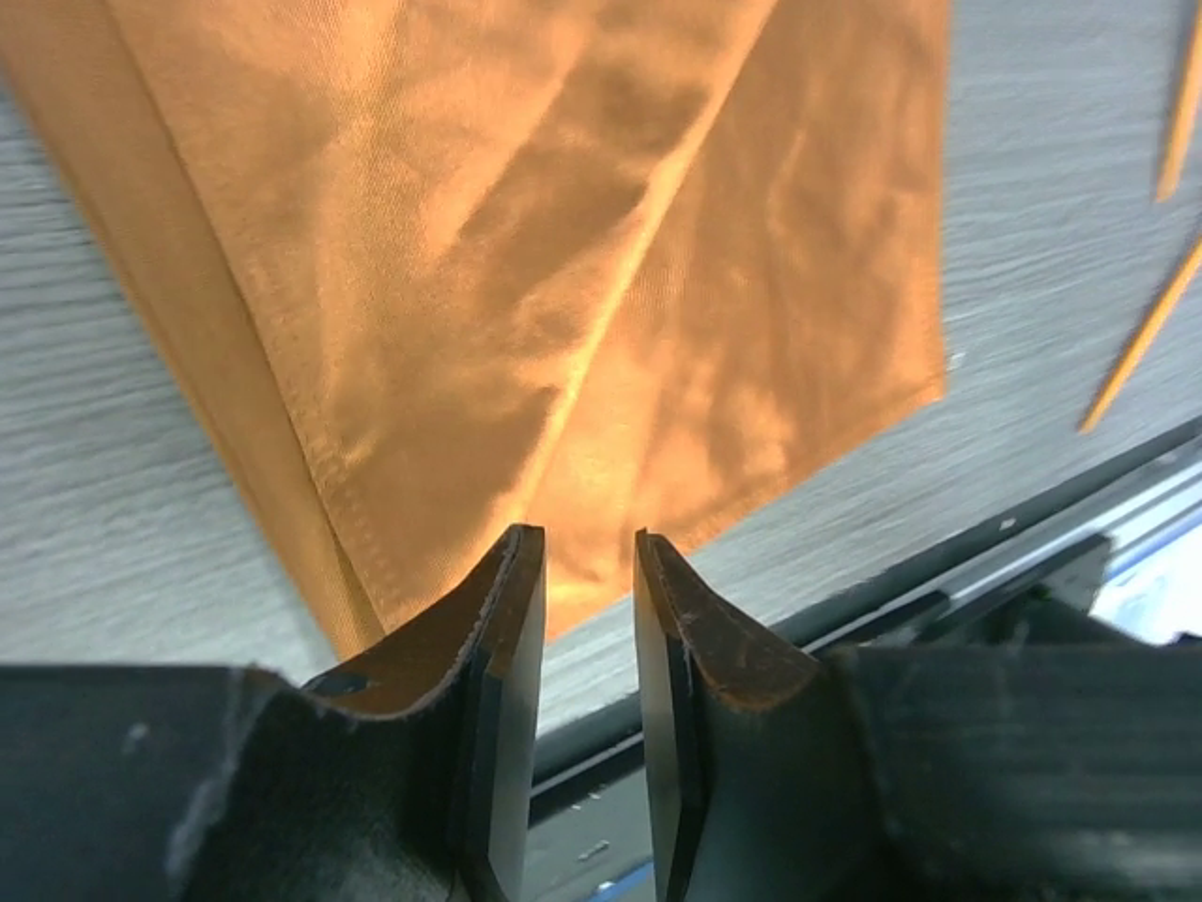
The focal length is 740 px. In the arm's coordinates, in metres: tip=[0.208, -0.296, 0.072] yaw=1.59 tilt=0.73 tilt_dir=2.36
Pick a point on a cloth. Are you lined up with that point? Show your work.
Cloth: pixel (577, 267)
Going straight down, the gripper lands at: (470, 455)
Gap right in the image ~ 0.033 m
Gap up in the image ~ 0.045 m
Image right, in the arm's axes = (cos(yaw), sin(yaw)) = (cos(1.59), sin(1.59)) = (-0.019, 1.000)
Image up, in the arm's axes = (-sin(yaw), cos(yaw)) = (-1.000, -0.019)
Move = gap right * image right + gap up * image up = 0.033 * (-0.019, 1.000) + 0.045 * (-1.000, -0.019) = (-0.046, 0.032) m
Goal = tip + move = (0.208, -0.296) + (-0.046, 0.032) = (0.162, -0.264) m
Distance to move = sqrt((-0.046)**2 + 0.032**2) = 0.056 m
Lined up (within 0.02 m)? 0.056 >= 0.02, so no
